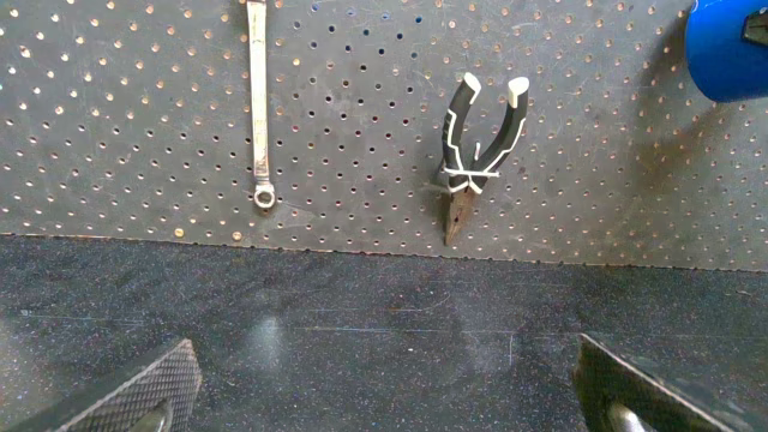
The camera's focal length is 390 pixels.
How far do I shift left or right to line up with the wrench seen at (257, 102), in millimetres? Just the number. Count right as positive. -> -113
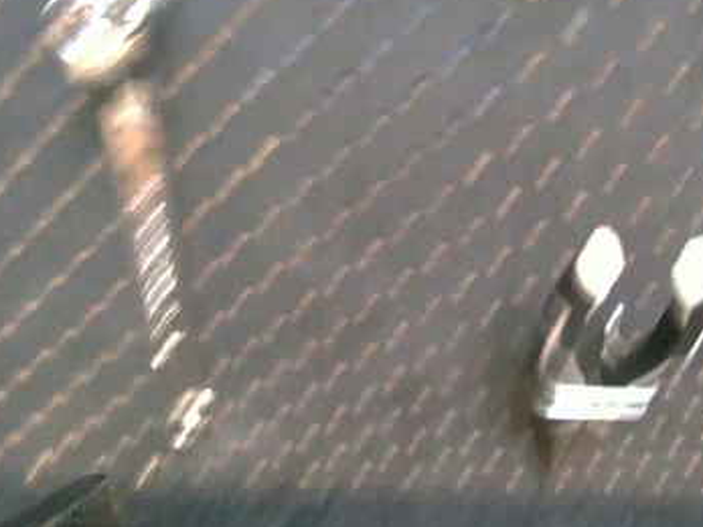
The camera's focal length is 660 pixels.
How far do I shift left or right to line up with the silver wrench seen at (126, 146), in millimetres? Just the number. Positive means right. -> -117
